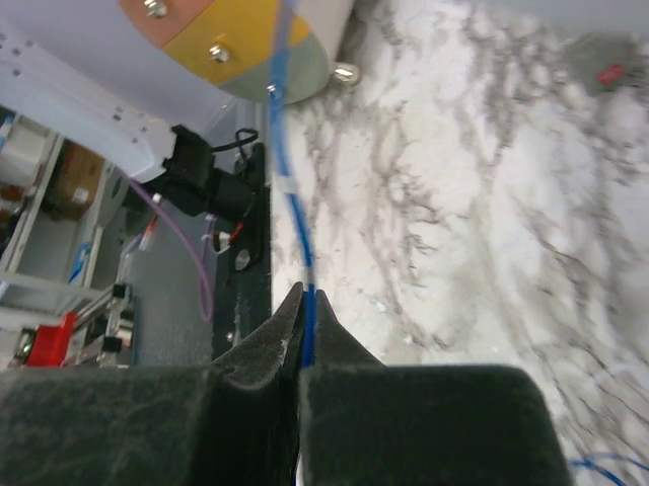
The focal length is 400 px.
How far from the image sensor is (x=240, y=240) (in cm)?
55.1

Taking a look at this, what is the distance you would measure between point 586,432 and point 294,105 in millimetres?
503

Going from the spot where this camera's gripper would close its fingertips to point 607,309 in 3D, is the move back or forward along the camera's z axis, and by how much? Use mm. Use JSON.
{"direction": "forward", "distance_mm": 81}

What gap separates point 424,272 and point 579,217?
0.119 metres

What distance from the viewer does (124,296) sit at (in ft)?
2.796

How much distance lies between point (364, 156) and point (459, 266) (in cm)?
17.5

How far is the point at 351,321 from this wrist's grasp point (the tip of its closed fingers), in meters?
0.230

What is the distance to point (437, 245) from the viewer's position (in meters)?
0.328

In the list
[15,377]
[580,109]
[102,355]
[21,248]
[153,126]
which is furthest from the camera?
[21,248]

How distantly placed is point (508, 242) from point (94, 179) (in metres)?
2.559

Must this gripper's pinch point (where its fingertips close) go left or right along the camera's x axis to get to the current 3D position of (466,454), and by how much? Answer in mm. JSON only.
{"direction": "right", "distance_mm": 16}

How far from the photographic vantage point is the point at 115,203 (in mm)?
886

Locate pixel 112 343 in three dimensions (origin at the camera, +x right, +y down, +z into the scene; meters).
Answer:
(-0.435, 0.198, 0.795)

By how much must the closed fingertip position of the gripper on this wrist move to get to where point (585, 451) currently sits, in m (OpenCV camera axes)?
(0.149, 0.095, 0.069)

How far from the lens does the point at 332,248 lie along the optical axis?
0.421 metres

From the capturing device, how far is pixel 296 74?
0.462 meters

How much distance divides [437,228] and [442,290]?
0.176 feet

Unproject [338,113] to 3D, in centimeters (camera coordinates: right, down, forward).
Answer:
(1.3, -16.2, 48.7)

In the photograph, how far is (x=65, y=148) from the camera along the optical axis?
226.1cm

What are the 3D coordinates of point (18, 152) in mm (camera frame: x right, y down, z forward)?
(-1594, -483, 2025)

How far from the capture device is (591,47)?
23.6 centimetres

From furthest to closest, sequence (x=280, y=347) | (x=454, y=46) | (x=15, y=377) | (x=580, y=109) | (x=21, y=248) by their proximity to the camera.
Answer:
(x=21, y=248) → (x=454, y=46) → (x=580, y=109) → (x=280, y=347) → (x=15, y=377)

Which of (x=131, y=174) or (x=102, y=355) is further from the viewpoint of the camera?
(x=102, y=355)

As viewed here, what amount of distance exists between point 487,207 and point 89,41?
0.679 m

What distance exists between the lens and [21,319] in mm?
1967

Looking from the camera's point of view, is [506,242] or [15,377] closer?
[15,377]
